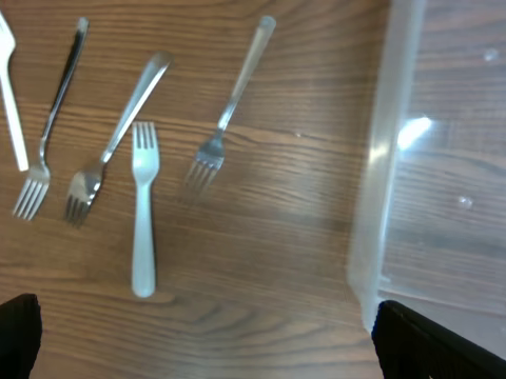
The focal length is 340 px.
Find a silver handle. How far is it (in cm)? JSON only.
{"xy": [160, 61], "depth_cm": 31.5}
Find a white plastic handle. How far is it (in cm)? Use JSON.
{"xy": [143, 247], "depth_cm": 31.5}
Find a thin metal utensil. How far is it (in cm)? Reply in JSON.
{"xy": [88, 179], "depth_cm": 31.5}
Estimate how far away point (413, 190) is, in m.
0.282
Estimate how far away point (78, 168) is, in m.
0.328
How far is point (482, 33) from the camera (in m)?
0.275
